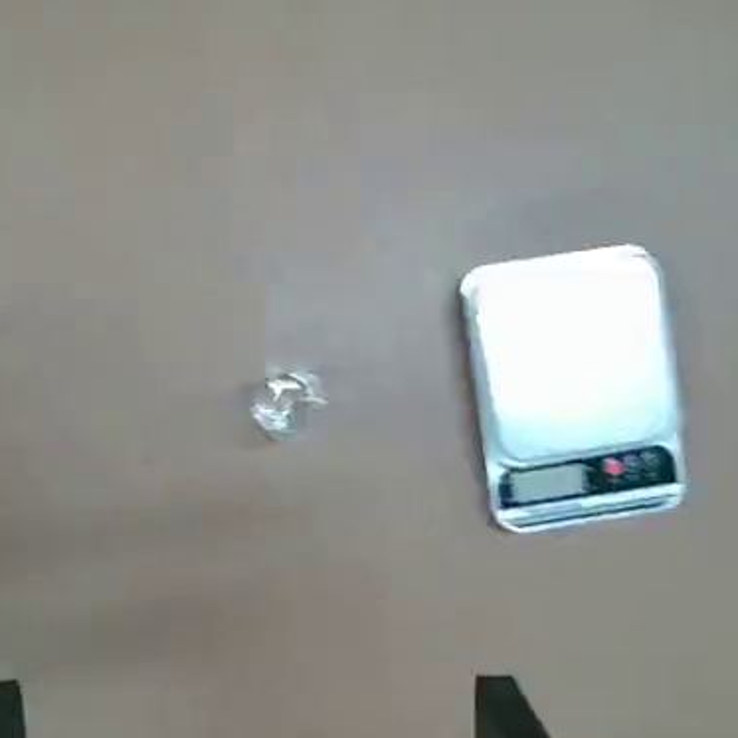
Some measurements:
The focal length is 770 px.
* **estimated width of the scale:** 5.9 inches
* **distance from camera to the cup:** 23.4 inches
